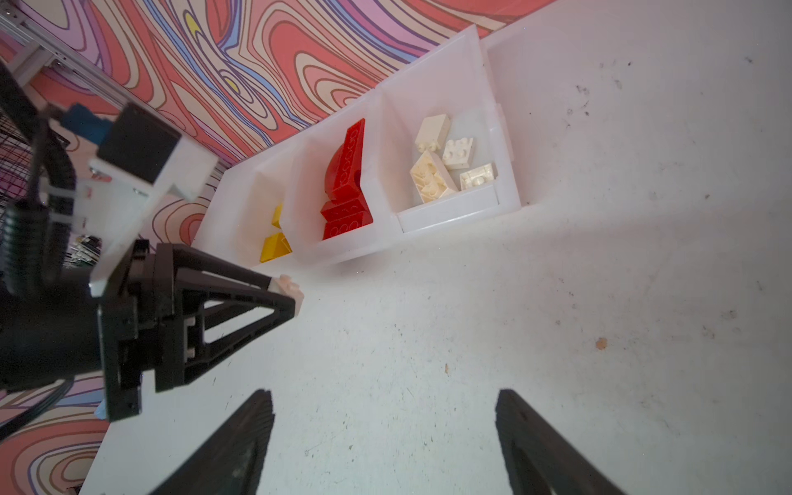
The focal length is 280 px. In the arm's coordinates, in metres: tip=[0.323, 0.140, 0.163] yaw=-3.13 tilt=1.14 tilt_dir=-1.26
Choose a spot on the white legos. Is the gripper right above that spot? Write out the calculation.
White legos: at (450, 161)
Spot straight below the gripper: (491, 422)
Error right in the image ≈ 0.013 m (measured parallel to the ground, though from here the point appears left of the landing spot)
Error up in the image ≈ 0.234 m
Image right, in the arm's axes = (cos(yaw), sin(yaw)) = (cos(-3.13), sin(-3.13)) = (-1.000, -0.012)
Image up, in the arm's axes = (-sin(yaw), cos(yaw)) = (0.012, -1.000)
Move = error right × image right + error up × image up = 0.013 × (-1.000, -0.012) + 0.234 × (0.012, -1.000) = (-0.010, -0.234) m
Target = tip + move = (0.323, 0.140) + (-0.010, -0.234) = (0.313, -0.094) m
Length of the move = √((-0.010)² + (-0.234)²) = 0.234 m
Lined up (within 0.02 m)? 0.234 ≥ 0.02, so no
